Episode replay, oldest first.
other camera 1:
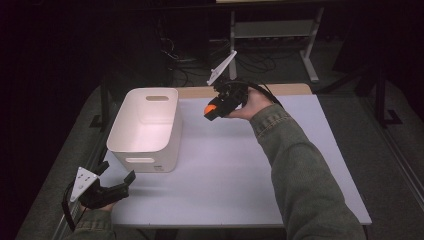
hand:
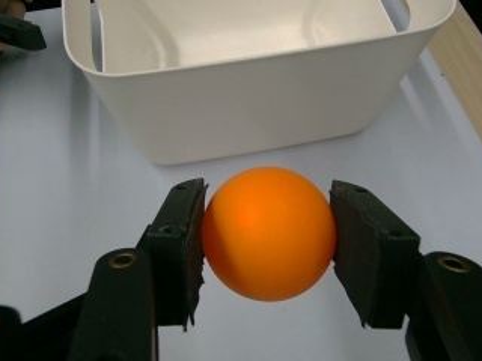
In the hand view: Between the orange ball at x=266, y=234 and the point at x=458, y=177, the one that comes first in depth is the orange ball at x=266, y=234.
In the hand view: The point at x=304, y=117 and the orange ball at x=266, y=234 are 214 millimetres apart.
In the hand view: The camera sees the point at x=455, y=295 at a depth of 58 millimetres.
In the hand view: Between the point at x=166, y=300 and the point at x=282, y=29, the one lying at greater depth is the point at x=282, y=29.
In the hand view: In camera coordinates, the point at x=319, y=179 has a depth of 328 millimetres.
